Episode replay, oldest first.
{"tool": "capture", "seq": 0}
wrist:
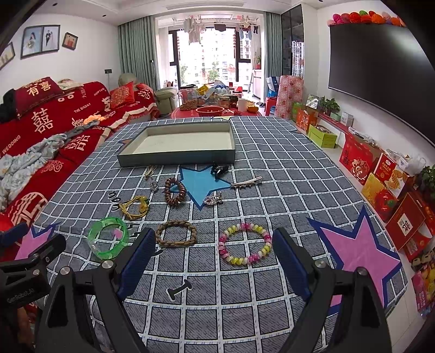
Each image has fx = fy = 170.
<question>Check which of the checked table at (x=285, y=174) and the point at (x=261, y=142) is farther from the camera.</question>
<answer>the point at (x=261, y=142)</answer>
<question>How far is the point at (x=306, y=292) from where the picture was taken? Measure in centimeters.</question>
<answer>5.5 centimeters</answer>
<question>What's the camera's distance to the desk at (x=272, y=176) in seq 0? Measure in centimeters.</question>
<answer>32.5 centimeters</answer>
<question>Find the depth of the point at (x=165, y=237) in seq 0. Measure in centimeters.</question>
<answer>22.4 centimeters</answer>
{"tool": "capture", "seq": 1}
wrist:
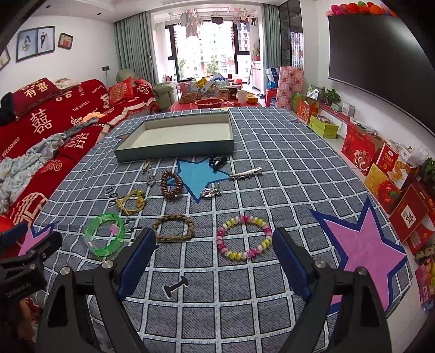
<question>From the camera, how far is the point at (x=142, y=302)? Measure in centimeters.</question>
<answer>14.1 centimeters</answer>
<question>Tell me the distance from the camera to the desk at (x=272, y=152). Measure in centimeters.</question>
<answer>35.5 centimeters</answer>
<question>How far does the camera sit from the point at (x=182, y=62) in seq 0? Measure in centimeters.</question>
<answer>373.7 centimeters</answer>
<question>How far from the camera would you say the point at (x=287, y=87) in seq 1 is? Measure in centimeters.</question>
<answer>212.6 centimeters</answer>
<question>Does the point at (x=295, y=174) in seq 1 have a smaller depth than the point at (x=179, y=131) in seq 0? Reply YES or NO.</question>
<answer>YES</answer>
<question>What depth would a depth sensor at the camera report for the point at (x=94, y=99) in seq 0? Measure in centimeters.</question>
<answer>154.7 centimeters</answer>
